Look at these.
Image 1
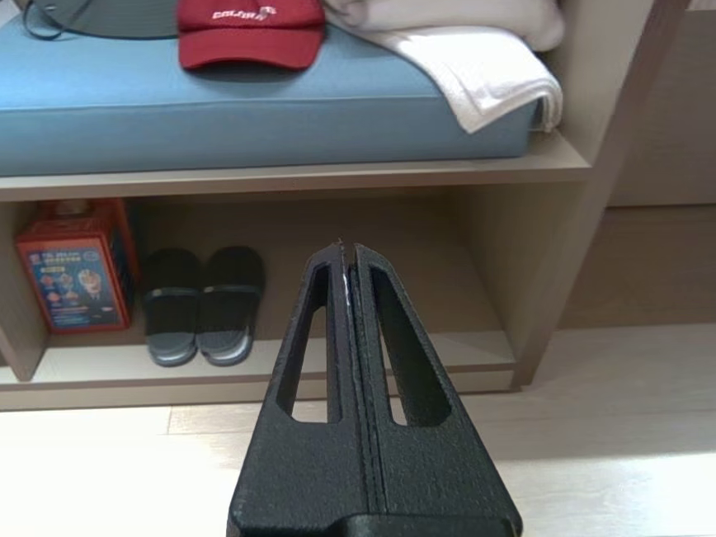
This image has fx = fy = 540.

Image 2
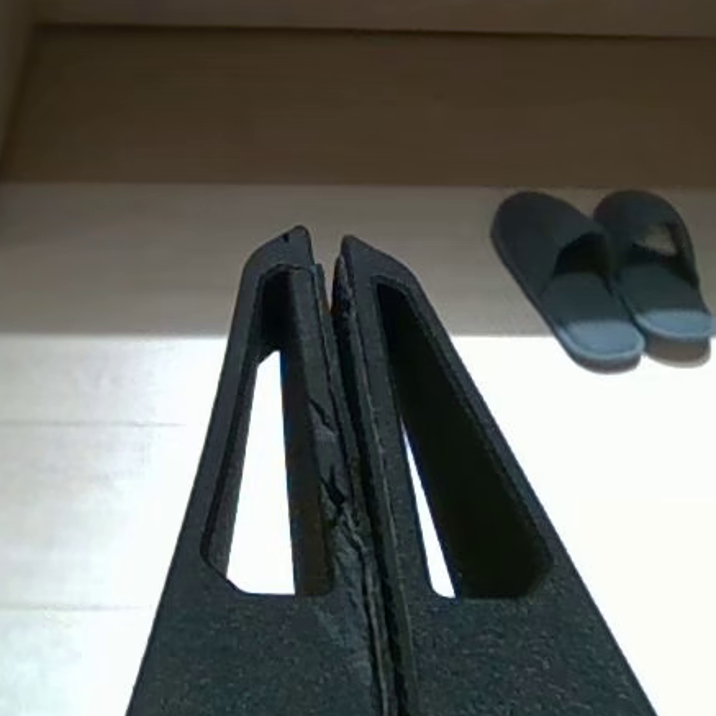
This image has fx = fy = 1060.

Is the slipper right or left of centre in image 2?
Right
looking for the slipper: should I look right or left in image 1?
Left
